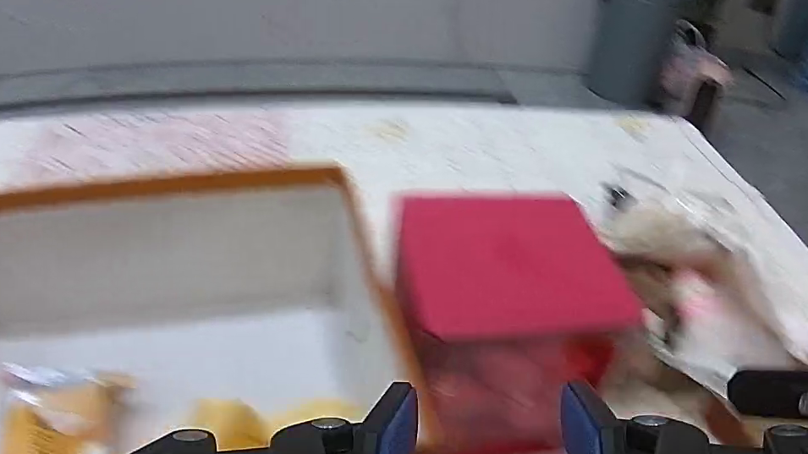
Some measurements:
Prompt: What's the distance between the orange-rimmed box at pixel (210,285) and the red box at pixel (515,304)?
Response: roughly 217 mm

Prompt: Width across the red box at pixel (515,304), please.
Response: roughly 113 mm

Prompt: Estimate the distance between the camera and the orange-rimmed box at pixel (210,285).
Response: roughly 390 mm

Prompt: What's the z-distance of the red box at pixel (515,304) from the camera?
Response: roughly 302 mm

